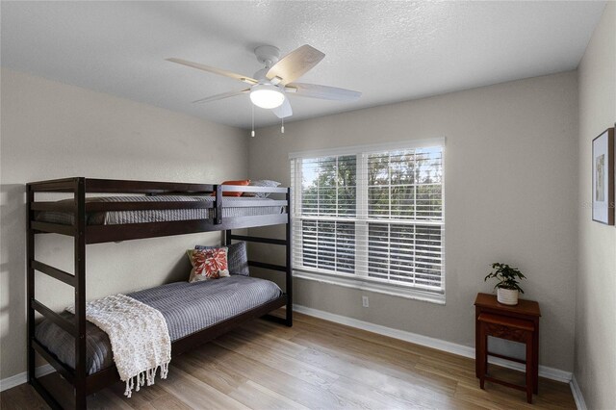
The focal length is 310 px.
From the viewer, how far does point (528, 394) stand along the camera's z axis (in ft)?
7.15

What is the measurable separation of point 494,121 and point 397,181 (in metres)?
1.00

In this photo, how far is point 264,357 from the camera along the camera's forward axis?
2826 mm

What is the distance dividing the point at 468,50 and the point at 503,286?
1.82 metres

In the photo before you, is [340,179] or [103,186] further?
[340,179]

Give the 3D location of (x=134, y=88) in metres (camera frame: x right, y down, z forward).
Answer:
(-1.56, -1.05, 2.73)

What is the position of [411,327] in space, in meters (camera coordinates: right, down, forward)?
(1.06, 1.26, 3.12)

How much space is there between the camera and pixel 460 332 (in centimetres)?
285

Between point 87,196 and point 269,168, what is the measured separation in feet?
6.87

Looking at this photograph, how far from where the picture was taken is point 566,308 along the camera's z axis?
2404 mm

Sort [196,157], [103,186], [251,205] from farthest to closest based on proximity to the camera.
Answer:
[196,157] → [251,205] → [103,186]

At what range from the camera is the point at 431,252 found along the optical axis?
3.02 metres

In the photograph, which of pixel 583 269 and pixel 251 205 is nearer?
pixel 583 269

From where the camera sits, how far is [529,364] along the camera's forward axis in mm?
2191

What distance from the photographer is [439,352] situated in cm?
289

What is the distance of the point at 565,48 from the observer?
79.0 inches

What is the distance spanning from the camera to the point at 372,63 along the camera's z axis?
222cm

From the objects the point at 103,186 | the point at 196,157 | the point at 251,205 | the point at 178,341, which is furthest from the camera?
the point at 196,157

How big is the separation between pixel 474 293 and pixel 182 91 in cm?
327

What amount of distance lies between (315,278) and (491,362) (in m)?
1.94

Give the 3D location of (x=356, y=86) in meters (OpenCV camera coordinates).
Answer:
(0.43, -1.04, 2.68)

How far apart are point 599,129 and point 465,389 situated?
6.58 ft

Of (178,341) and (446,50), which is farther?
(178,341)
